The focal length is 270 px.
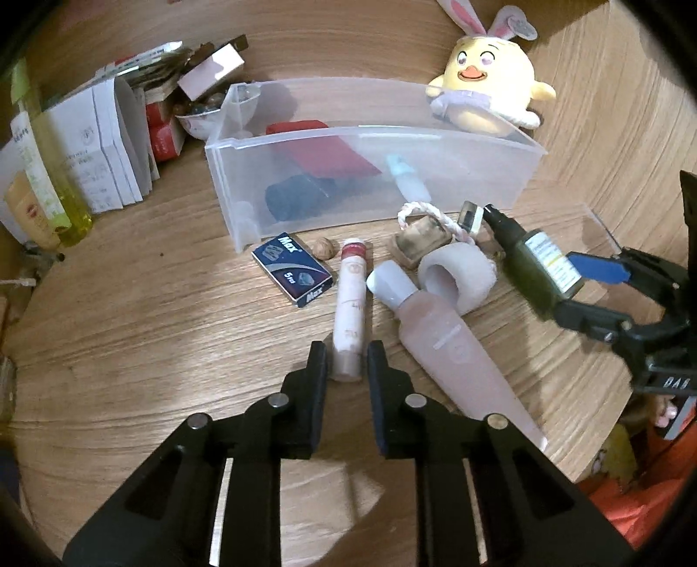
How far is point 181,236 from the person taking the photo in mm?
175

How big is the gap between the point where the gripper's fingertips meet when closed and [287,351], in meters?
0.03

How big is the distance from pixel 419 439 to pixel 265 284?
123mm

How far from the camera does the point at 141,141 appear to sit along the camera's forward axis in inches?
6.97

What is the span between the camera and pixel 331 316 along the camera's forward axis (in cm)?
14.6

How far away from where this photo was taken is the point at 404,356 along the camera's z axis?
13.4cm

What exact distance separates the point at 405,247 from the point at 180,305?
146 millimetres

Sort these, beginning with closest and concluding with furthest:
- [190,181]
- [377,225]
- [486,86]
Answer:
[377,225] < [190,181] < [486,86]

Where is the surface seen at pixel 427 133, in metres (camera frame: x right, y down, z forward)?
(0.047, -0.088, 0.136)

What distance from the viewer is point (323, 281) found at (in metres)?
0.15

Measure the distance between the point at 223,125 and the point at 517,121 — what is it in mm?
345

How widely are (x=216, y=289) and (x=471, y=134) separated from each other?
192 mm

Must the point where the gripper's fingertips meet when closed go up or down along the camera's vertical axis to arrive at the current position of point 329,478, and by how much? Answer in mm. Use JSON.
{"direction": "down", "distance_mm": 53}

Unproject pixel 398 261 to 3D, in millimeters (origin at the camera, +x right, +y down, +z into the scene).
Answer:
(33, -14, 173)

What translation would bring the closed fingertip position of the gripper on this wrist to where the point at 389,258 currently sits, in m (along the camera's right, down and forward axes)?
(0.028, -0.050, 0.044)

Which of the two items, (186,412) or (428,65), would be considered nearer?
(186,412)

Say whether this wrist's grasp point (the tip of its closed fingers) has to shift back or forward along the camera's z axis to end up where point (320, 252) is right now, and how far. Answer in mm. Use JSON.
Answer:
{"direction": "forward", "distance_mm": 36}

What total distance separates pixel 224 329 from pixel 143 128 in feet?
0.74

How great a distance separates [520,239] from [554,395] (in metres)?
0.10

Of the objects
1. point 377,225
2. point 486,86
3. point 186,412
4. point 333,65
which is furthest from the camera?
point 333,65

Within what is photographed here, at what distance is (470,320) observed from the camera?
0.15m

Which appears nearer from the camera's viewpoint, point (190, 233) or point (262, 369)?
point (262, 369)

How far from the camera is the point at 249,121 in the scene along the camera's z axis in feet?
0.74

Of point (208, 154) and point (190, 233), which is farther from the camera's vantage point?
point (190, 233)

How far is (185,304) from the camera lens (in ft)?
0.47

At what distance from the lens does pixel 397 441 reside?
0.07 metres

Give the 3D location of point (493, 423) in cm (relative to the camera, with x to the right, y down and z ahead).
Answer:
(4.3, 4.2, 6.3)
